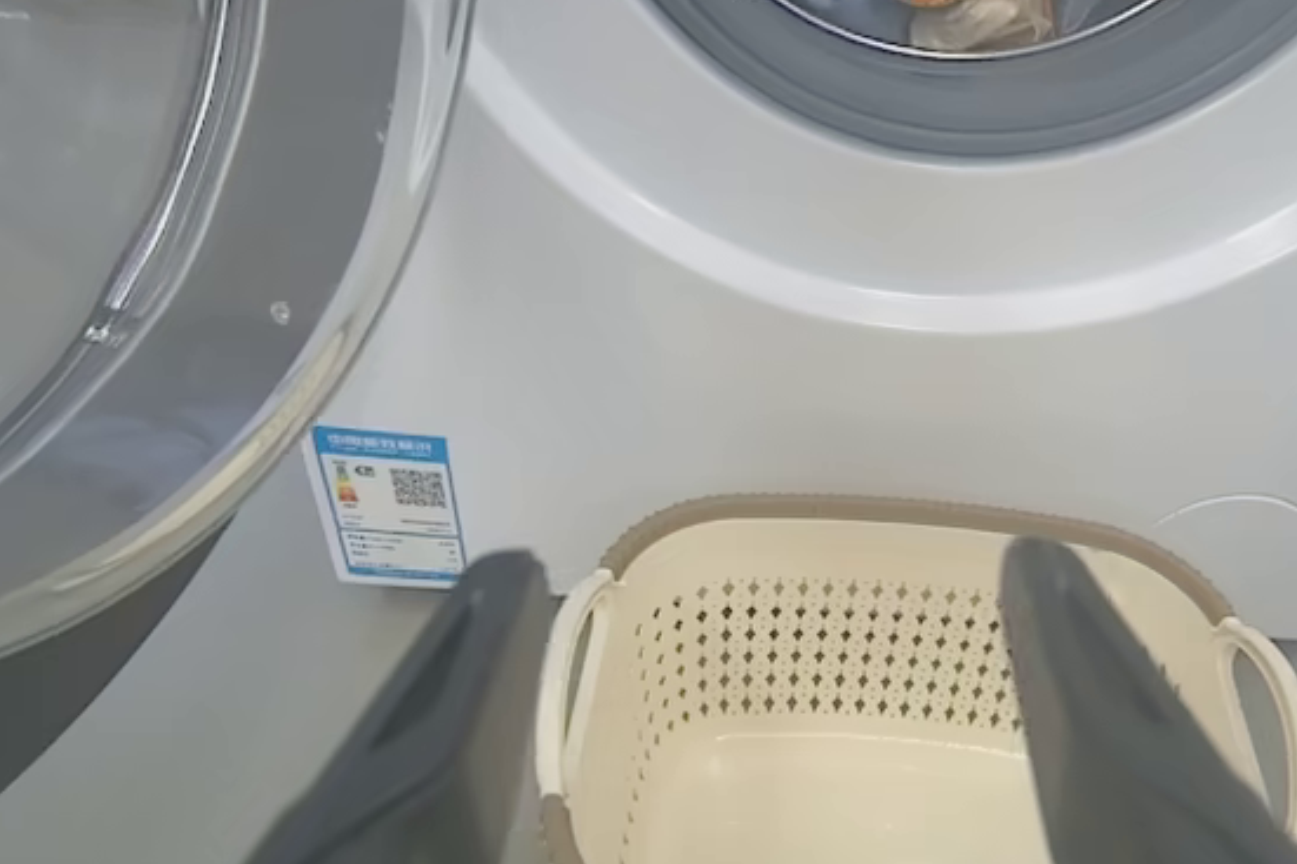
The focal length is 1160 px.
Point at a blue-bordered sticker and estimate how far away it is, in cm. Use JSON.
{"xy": [394, 519], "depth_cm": 57.7}
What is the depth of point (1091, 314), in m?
0.50
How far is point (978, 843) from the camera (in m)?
0.55
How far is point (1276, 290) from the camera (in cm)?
48.4
